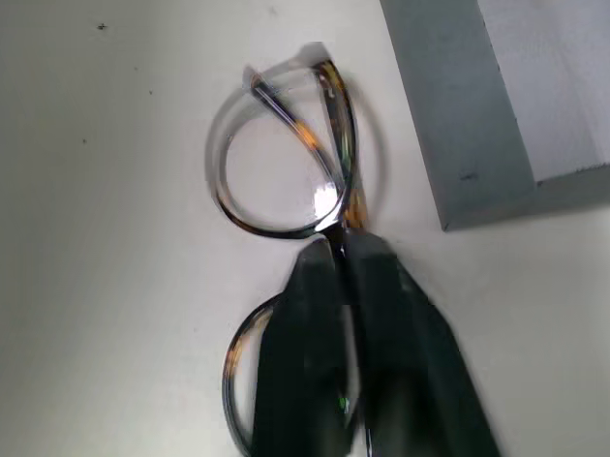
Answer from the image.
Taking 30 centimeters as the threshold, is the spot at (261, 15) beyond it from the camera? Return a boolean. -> false
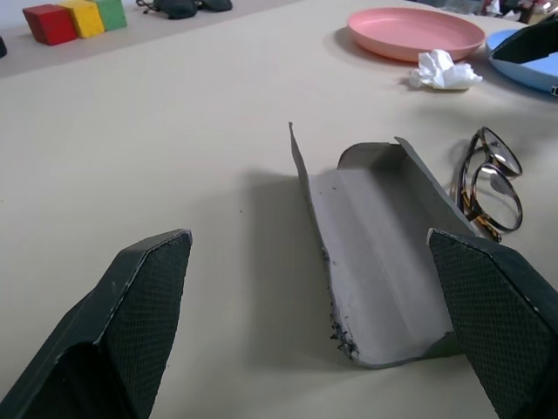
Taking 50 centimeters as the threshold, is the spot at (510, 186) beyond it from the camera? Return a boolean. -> false
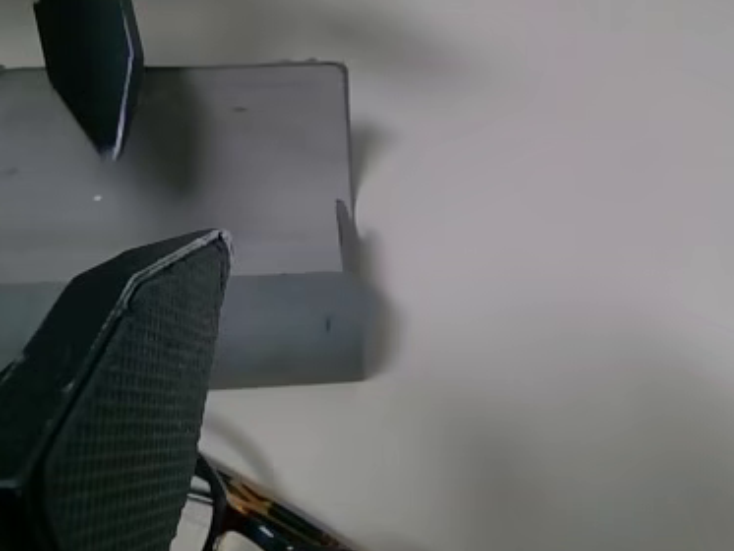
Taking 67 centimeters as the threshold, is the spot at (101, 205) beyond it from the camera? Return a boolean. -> false
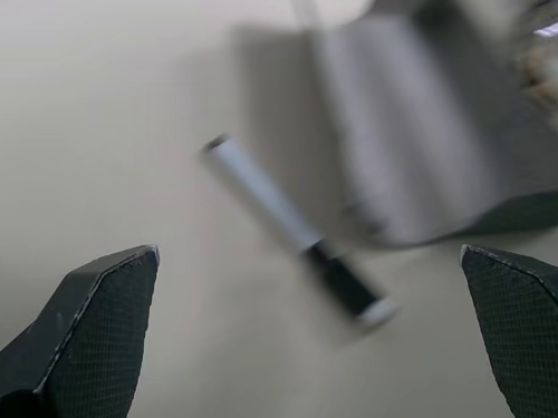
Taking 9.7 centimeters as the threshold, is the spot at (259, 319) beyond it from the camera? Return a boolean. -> true
